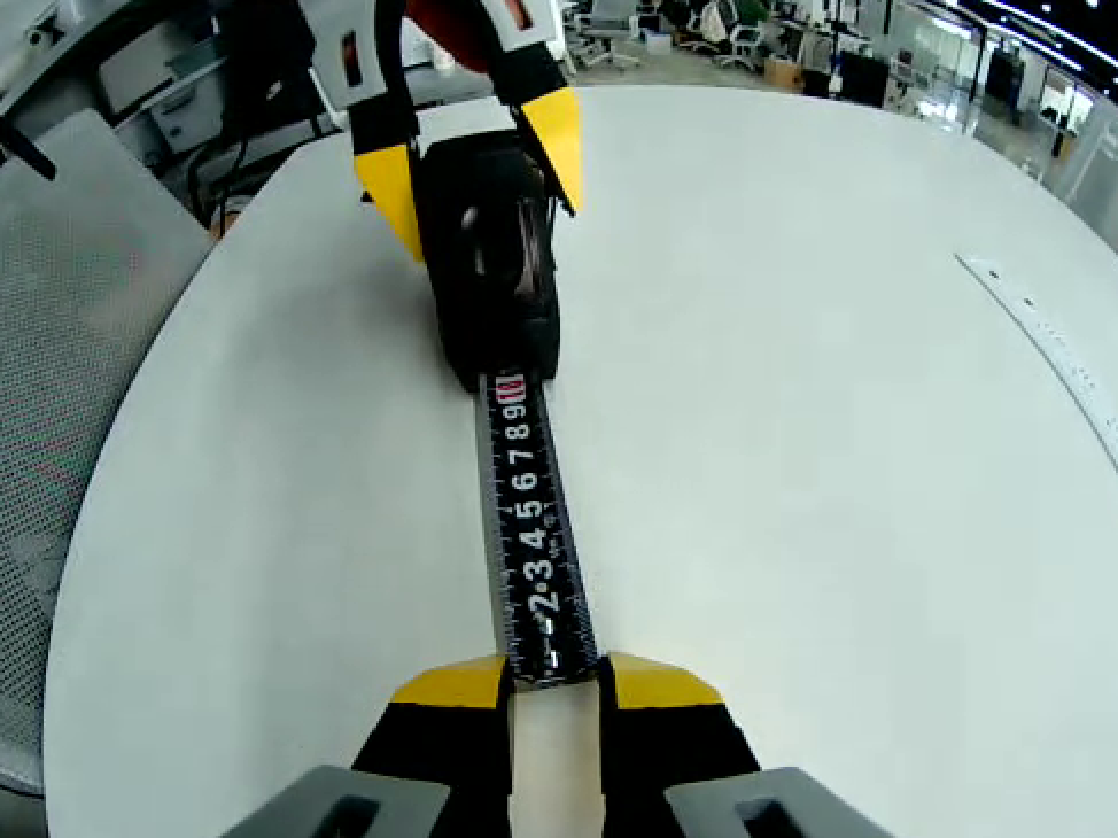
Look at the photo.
Q: What does the tape measure measure across?
A: Roughly 23 millimetres.
Q: i need the depth for the tape measure
A: I'd say 131 millimetres.
